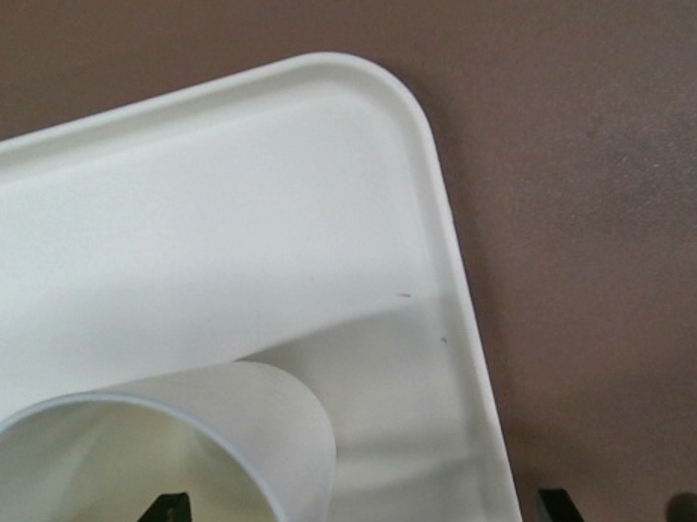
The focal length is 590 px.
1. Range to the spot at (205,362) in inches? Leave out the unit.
7.8
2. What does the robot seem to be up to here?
It seems to be picking up or putting down a white cup at a white tray.
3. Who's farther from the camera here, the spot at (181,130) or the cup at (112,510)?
spot at (181,130)
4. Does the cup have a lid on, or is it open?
The cup is open, with no lid on it.
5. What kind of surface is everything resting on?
Everything is on a plain brown surface.
